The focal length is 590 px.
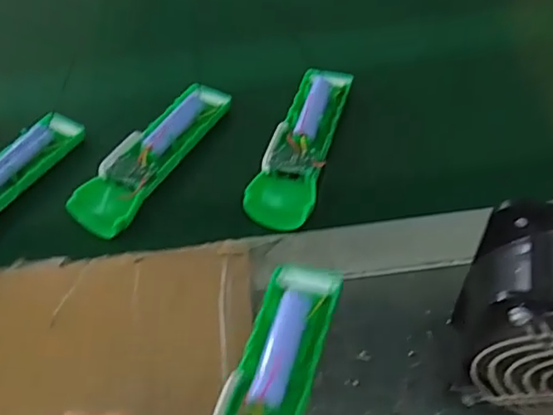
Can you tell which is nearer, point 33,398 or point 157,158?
point 33,398

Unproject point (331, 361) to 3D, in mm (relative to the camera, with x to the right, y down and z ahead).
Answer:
(35, 99, 379)

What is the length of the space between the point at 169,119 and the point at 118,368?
0.643 ft

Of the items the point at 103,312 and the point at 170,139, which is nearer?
the point at 103,312

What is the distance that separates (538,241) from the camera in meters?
0.268

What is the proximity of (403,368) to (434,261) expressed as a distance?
0.244ft

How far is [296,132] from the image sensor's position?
447mm

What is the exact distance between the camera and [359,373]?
0.374 metres

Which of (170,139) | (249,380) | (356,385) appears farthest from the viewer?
(170,139)

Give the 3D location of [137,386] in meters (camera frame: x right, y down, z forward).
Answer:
(-0.089, 0.114, 0.376)

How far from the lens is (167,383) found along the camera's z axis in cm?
37.5

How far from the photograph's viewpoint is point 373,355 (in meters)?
0.379

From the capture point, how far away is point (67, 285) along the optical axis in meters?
0.414

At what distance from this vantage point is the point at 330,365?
1.240 ft

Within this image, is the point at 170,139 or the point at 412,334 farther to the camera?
the point at 170,139

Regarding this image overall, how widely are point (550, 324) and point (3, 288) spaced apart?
13.82 inches

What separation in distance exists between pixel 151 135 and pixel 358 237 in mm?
179

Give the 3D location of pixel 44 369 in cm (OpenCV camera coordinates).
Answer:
(-15.1, 10.6, 38.4)

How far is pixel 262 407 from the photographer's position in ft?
0.987

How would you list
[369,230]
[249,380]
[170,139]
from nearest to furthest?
[249,380], [369,230], [170,139]

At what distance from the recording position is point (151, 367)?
38.2 centimetres

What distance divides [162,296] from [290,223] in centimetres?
10.4
